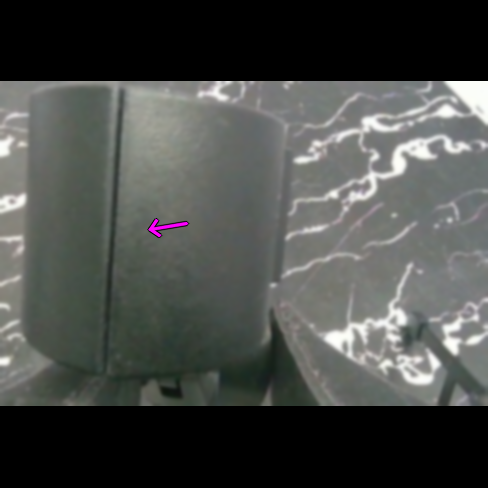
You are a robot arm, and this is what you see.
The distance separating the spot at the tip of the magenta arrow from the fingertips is 9 centimeters.
